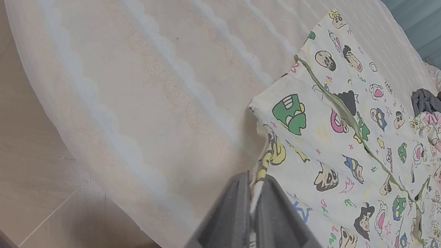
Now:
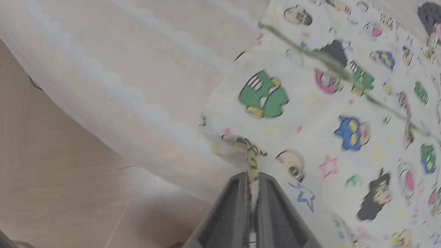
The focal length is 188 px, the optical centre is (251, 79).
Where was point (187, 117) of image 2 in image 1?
[161, 164]
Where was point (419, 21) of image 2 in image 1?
[411, 104]
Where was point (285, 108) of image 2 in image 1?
moved
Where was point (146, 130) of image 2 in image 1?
[110, 161]
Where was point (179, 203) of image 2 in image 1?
[120, 216]
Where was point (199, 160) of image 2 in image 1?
[161, 213]
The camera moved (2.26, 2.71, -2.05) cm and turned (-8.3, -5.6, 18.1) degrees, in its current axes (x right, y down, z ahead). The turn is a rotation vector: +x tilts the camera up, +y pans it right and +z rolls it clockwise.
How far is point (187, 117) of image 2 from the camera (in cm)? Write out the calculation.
In image 1: (161, 164)
Lens distortion: too large to triangulate
Depth ~ 16.3 cm
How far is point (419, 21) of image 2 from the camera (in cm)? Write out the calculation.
In image 1: (411, 104)
Lens distortion: too large to triangulate
Depth ~ 43.7 cm
